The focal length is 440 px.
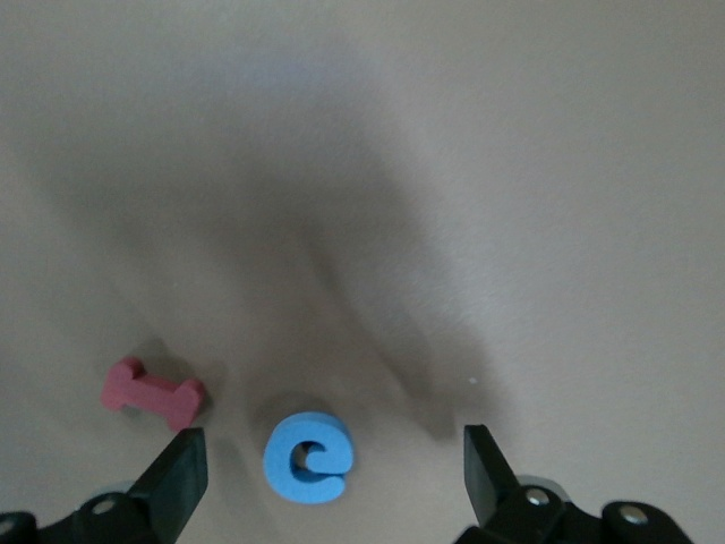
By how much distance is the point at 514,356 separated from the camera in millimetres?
160

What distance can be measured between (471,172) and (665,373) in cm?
10.5

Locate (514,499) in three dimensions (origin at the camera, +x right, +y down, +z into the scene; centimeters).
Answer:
(3.6, 5.4, 10.4)

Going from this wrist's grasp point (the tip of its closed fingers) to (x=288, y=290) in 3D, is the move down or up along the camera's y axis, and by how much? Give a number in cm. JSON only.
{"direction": "up", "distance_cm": 5.4}

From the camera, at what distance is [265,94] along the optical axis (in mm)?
146

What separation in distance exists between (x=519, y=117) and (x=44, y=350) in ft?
0.60

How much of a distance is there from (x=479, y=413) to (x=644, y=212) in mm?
93

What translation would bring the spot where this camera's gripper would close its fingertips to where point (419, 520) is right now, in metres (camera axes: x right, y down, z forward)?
(0.031, 0.034, 0.001)

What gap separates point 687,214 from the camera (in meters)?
0.16

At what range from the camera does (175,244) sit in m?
0.15

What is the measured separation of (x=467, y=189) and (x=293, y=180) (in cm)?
6.0

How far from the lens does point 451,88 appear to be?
0.15 m

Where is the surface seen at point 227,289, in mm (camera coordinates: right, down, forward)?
(-48, 5, 152)

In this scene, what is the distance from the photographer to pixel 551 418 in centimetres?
16.3

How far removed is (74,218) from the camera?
0.15m

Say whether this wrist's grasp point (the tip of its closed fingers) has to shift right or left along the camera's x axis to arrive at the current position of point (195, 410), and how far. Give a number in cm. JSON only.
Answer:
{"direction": "left", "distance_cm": 4.7}

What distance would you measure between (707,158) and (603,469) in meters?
0.12

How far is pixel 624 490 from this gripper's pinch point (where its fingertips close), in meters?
0.11

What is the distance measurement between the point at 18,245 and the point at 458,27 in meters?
0.17

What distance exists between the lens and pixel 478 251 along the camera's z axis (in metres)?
0.15

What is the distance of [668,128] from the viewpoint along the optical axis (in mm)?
152

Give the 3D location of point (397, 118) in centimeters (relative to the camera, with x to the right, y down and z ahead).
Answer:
(1.1, -5.3, 14.9)
